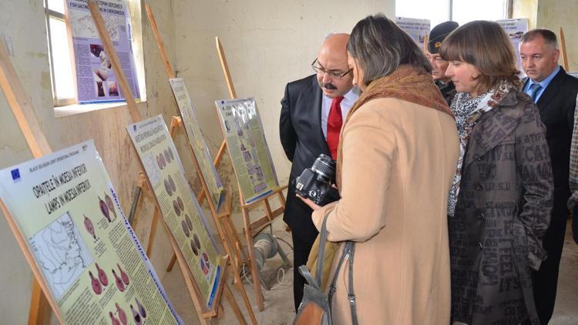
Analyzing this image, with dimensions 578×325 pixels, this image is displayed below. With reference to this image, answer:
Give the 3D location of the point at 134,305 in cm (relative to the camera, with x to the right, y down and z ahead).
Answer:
(-38, 35, 116)

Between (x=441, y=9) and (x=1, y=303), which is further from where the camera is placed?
(x=441, y=9)

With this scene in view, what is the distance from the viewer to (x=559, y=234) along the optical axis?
7.32 feet

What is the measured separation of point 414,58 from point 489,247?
859 millimetres

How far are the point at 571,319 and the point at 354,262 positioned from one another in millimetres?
2166

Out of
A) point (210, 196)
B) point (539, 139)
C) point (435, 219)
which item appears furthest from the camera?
point (210, 196)

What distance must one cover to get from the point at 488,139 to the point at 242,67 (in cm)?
284

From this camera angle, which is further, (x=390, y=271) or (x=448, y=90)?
(x=448, y=90)

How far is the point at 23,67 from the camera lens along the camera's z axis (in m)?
1.55

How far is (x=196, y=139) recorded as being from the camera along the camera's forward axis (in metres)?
2.43

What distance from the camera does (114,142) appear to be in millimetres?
2527

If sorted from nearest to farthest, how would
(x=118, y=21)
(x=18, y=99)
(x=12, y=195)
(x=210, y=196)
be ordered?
1. (x=12, y=195)
2. (x=18, y=99)
3. (x=210, y=196)
4. (x=118, y=21)

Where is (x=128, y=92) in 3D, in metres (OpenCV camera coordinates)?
(-0.60, -0.26, 1.76)

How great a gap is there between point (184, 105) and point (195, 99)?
1743 mm

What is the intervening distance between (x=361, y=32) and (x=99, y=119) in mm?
1519

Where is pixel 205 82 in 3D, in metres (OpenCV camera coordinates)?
(-0.74, -0.71, 4.14)

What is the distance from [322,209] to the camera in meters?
1.41

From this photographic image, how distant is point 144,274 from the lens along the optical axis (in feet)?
4.18

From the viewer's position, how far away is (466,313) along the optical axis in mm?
1868

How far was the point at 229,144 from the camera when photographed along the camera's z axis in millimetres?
2605

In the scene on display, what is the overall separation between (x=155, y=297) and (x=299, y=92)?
51.3 inches

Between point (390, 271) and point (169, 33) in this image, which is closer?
point (390, 271)

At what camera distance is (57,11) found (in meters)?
2.31
